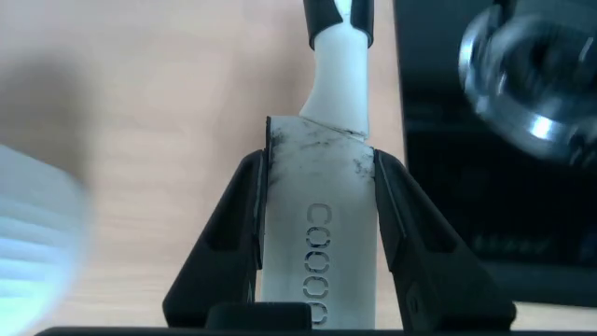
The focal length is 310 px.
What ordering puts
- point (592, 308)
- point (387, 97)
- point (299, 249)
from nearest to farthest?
point (299, 249) < point (592, 308) < point (387, 97)

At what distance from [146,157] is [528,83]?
46.7cm

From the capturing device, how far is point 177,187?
340mm

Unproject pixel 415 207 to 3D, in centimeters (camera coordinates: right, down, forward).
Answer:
(3.9, 1.4, 10.0)

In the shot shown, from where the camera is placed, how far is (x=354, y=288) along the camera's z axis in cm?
11.4

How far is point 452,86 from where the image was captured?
388 millimetres

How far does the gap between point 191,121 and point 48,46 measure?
27.1 cm

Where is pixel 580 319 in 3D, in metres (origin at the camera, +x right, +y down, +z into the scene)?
(0.256, 0.139, 0.274)

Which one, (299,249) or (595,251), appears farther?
(595,251)

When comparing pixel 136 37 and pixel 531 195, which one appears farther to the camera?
pixel 136 37

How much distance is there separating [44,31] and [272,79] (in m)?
0.37

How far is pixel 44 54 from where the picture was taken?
0.44 metres

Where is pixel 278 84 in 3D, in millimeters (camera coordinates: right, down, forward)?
(-24, -108, 403)

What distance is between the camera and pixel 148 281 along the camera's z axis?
0.30m

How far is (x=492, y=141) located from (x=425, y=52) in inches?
5.88

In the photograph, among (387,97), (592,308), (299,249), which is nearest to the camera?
(299,249)

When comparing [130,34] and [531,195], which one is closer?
[531,195]

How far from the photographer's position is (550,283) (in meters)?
0.29

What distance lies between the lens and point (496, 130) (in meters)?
0.36

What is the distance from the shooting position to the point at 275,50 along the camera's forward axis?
1.413 ft

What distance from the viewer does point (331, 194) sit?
121 mm

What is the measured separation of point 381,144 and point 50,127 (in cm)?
40.8

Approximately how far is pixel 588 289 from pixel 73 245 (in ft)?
1.59
